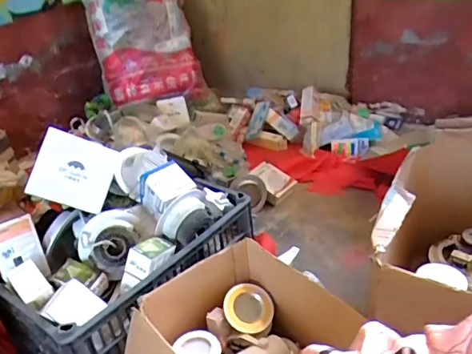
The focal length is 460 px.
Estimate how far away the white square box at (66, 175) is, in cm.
90.6
